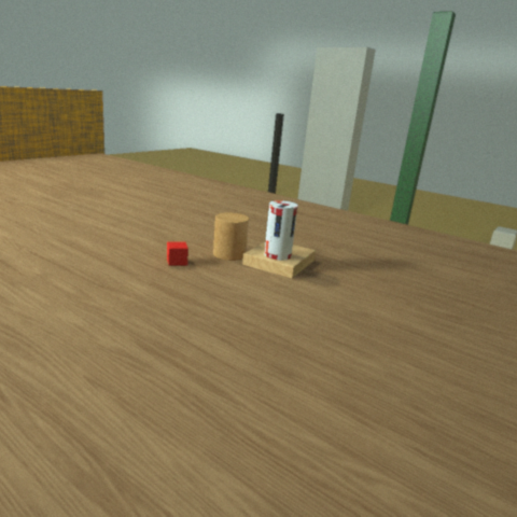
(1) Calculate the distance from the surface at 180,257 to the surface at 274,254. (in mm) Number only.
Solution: 121
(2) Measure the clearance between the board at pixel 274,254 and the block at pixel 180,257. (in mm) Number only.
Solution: 74
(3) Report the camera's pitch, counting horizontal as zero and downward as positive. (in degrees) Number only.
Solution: 21
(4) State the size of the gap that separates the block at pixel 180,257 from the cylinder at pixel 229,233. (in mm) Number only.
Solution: 43
